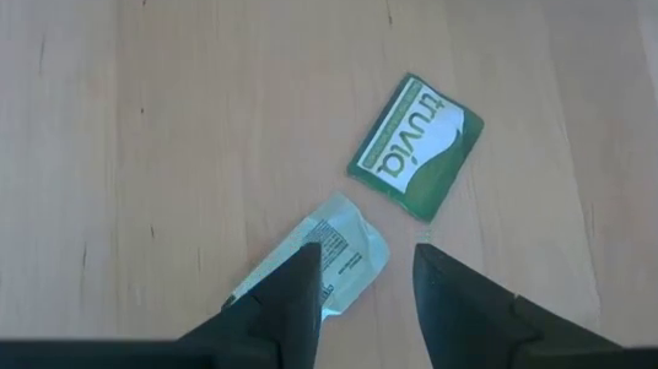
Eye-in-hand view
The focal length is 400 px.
I'd like the distance from the camera to the green Truvia sachet.
Answer:
16.0 centimetres.
Ignore everything else; how wide is the green Truvia sachet?
Answer:
3.9 centimetres.
